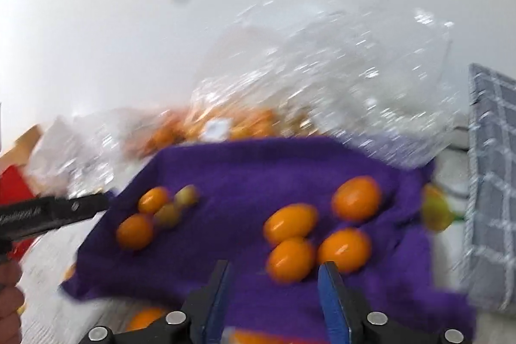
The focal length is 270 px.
1. Please check if the orange at (356, 201)'s width goes beyond 2.5cm. True or false?
true
2. camera to the orange at (356, 201) distance pls
I need it in centimeters.
22cm
